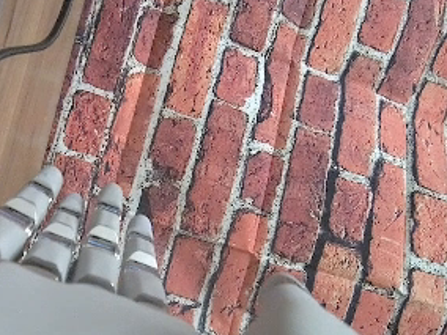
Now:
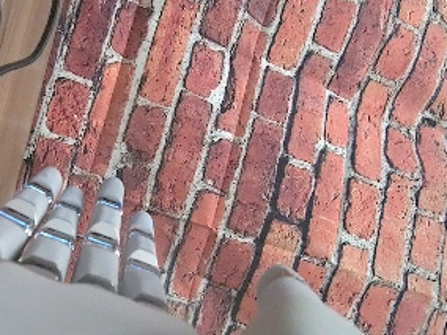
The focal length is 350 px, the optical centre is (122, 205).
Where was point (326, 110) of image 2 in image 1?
[379, 117]
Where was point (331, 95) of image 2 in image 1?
[382, 100]
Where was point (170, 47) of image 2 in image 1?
[198, 54]
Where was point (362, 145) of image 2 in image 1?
[424, 155]
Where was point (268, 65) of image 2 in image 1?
[308, 69]
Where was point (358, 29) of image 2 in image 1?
[409, 26]
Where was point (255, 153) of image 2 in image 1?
[300, 166]
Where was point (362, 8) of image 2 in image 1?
[413, 4]
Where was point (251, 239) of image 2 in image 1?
[300, 266]
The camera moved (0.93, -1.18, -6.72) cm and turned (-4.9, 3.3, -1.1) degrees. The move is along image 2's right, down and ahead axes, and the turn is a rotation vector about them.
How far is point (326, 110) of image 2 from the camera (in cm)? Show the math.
Same point in image 1: (379, 117)
Lens distortion: small, but non-square pixels can throw off triangulation
Depth by eye ≈ 64.2 cm
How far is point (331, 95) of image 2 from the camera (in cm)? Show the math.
Same point in image 1: (382, 100)
Lens distortion: small, but non-square pixels can throw off triangulation
Depth by eye ≈ 65.0 cm
